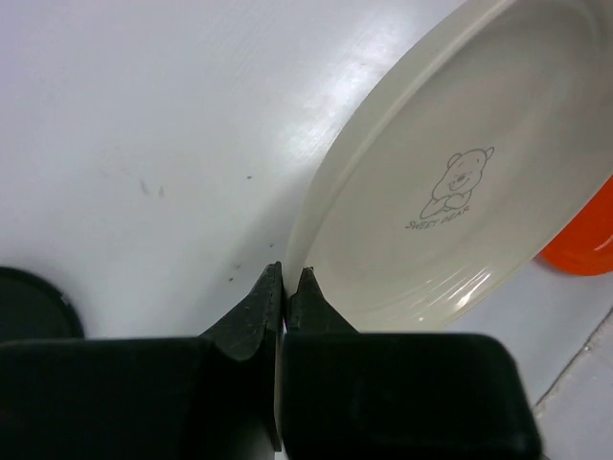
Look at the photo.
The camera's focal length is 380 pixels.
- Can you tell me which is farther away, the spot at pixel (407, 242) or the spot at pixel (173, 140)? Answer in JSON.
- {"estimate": "spot at pixel (173, 140)"}
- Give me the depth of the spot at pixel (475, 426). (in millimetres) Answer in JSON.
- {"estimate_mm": 29}
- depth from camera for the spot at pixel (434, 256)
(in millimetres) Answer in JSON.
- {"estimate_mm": 204}
